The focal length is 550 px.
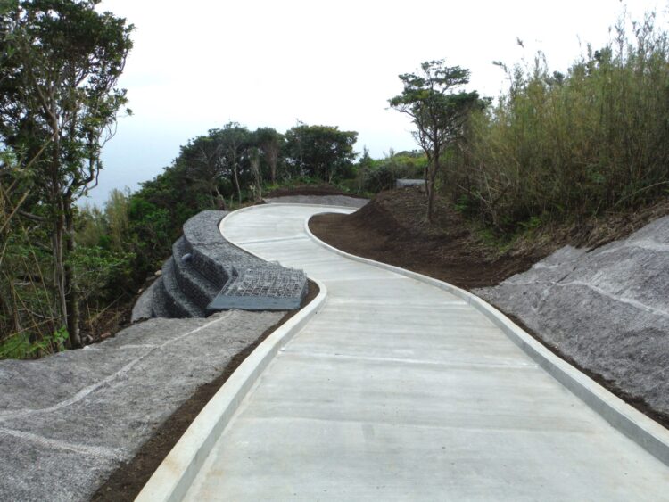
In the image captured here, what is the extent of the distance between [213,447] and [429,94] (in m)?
12.3

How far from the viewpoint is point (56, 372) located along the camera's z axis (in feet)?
14.6

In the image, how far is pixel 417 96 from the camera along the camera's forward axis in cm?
1415

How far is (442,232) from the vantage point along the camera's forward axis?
14438mm

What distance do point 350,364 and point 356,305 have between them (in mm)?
3252

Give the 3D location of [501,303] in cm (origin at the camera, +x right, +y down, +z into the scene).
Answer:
(257, 81, 849)

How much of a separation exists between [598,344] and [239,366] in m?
3.57

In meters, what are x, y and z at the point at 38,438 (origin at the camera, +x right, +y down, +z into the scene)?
(-1.69, 1.07, 3.16)

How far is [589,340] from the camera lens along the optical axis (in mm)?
5773

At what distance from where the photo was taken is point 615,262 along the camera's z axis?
6.80 metres

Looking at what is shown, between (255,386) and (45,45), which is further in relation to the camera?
(45,45)

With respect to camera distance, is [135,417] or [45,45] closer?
[135,417]

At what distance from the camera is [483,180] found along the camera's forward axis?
13.5 m

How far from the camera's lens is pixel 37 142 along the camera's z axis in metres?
8.75

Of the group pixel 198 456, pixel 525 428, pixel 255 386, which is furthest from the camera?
pixel 255 386

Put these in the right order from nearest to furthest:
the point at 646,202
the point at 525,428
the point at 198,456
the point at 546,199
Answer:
the point at 198,456, the point at 525,428, the point at 646,202, the point at 546,199

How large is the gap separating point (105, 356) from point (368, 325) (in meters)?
3.41

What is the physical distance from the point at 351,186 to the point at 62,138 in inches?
1165

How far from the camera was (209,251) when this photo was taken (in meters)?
14.2

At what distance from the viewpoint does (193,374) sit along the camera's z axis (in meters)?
4.83

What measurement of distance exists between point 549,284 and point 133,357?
559 cm

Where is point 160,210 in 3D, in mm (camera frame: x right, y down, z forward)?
(-9563, -2201, 30266)

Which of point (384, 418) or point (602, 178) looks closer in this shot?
point (384, 418)
